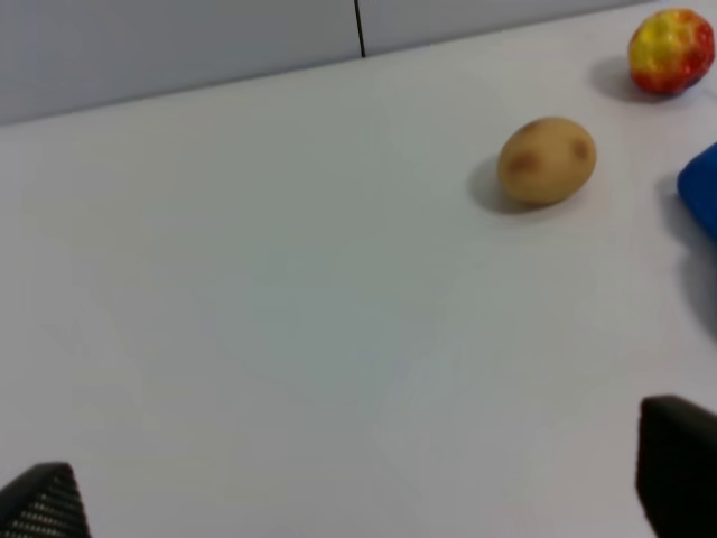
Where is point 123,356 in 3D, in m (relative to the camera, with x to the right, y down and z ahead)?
(-0.159, 0.063, 0.466)

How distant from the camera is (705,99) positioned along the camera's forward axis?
23.01 inches

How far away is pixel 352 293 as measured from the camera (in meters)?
0.48

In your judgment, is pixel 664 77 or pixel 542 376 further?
pixel 664 77

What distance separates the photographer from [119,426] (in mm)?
429

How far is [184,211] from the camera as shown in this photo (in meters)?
0.56

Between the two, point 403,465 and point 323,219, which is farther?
point 323,219

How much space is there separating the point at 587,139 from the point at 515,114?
0.422 feet

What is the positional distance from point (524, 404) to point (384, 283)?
13.4 cm

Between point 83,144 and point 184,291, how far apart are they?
0.24 m

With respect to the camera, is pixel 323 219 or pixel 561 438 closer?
pixel 561 438

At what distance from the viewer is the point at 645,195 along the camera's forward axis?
20.03 inches

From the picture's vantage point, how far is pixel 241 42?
2.254ft

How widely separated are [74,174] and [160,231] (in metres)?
0.13

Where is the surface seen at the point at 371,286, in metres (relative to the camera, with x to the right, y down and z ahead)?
(0.010, 0.015, 0.481)

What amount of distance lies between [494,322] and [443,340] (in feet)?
0.12

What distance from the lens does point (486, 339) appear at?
434mm

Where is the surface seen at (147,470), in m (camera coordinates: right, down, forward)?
(-0.123, 0.121, 0.405)

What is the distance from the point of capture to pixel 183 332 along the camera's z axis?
474 mm

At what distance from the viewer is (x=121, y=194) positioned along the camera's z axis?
1.940ft

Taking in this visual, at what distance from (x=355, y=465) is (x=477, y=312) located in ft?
0.43
